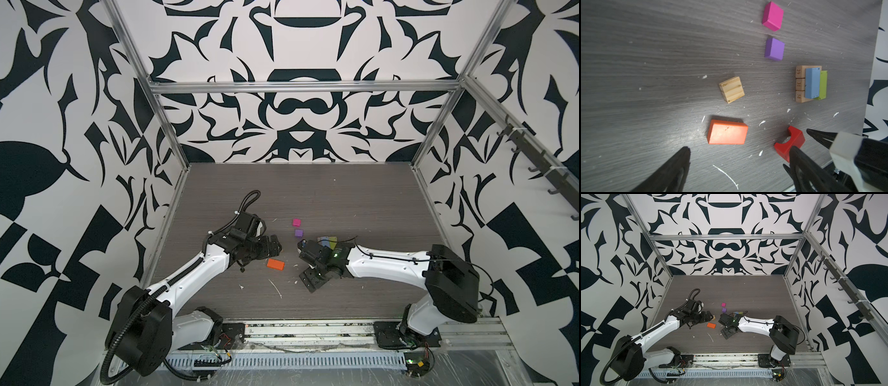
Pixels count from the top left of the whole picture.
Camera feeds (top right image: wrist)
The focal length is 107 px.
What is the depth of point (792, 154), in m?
0.09
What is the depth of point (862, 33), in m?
0.38
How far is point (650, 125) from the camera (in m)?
0.13
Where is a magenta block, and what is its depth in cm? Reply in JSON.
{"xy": [773, 15], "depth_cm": 17.6}
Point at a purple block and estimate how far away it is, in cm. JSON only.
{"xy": [774, 48], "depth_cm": 18.5}
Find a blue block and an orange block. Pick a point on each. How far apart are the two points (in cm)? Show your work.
Blue block: at (812, 83), depth: about 22.2 cm
Orange block: at (727, 132), depth: about 16.2 cm
Offset in the image plane: about 18.6 cm
Depth offset = 22.2 - 16.2 = 6.0 cm
Straight-line distance = sqrt(offset in the image plane^2 + depth offset^2) = sqrt(18.6^2 + 6.0^2) = 19.5 cm
